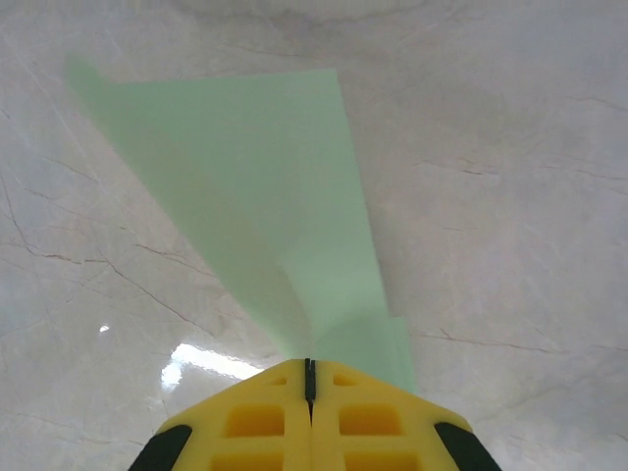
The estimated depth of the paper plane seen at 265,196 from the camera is 0.174 m.
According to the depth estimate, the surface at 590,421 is 0.196 m from the camera.
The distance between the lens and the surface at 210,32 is 0.164 m.
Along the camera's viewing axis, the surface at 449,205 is 0.178 m out.
